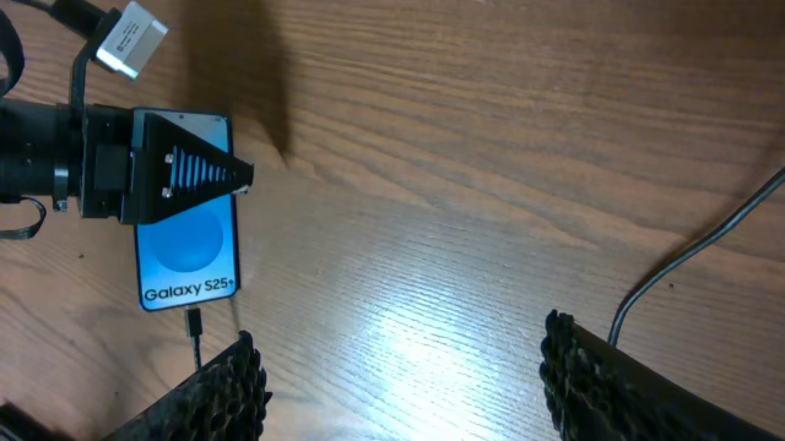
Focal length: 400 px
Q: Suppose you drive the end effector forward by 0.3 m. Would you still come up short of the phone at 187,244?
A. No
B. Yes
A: A
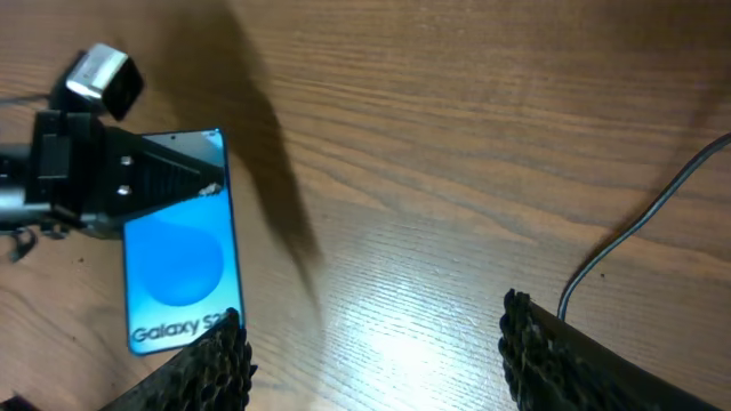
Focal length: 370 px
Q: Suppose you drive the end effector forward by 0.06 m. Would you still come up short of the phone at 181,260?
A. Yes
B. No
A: A
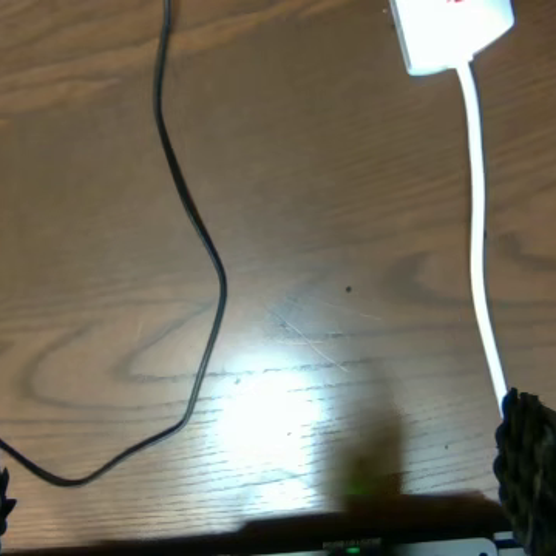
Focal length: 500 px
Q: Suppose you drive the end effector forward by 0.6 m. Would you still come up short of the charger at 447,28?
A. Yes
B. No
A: B
